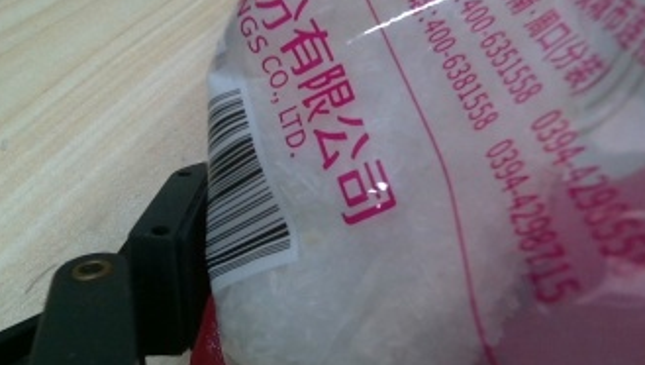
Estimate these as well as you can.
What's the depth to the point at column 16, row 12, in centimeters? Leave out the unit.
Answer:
15
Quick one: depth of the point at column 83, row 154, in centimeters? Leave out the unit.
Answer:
12
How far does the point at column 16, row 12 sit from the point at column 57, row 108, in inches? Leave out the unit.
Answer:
2
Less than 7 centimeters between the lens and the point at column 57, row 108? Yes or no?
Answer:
No
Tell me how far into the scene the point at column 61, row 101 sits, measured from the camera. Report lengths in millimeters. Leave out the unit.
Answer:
131
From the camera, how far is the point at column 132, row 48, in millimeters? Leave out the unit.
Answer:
147
